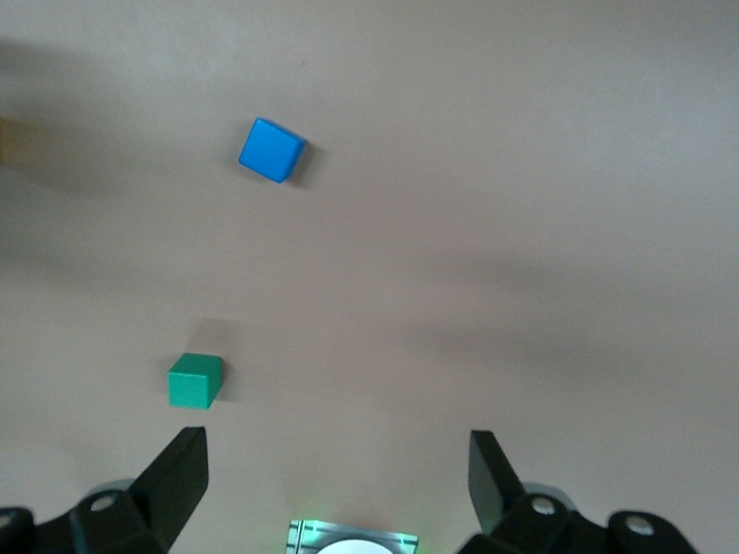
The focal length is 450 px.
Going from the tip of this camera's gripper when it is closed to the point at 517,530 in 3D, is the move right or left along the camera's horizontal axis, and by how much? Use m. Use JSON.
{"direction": "right", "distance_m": 0.043}

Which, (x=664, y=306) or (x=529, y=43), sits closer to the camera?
(x=529, y=43)

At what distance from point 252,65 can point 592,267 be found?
46.2 centimetres

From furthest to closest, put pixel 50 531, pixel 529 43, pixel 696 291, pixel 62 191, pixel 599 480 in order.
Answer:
pixel 599 480 → pixel 696 291 → pixel 62 191 → pixel 529 43 → pixel 50 531

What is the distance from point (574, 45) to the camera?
47.5 cm

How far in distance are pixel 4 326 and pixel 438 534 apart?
2.226 ft

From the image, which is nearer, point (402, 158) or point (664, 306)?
point (402, 158)

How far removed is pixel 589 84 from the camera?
1.596ft

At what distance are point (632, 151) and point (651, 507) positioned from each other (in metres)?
0.531

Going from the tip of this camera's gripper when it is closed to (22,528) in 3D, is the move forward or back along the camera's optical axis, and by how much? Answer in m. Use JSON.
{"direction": "back", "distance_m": 0.067}

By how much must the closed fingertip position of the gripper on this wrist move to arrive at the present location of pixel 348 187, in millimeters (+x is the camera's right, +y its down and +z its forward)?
(-17, -166, 356)

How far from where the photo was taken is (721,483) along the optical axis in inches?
25.65

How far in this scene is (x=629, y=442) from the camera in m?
0.631

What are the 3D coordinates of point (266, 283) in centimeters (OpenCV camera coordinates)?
(-13.2, 0.6, 55.6)

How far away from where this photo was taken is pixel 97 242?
0.537m

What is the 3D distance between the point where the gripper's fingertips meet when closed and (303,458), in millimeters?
525

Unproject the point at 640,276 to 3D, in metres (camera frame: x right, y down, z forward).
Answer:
(0.335, -0.003, 0.555)

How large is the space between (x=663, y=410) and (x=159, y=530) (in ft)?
2.255

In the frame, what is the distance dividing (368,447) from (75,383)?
41.0cm

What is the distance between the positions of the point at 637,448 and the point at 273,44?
2.331 feet

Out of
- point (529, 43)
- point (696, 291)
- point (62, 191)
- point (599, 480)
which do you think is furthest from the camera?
point (599, 480)

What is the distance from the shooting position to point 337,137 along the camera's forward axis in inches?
19.77

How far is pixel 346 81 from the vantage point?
19.06 inches

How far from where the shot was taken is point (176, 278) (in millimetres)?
552

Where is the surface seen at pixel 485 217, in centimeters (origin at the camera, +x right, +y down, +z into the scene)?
(13.5, -7.3, 53.2)

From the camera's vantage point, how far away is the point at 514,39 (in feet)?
1.551
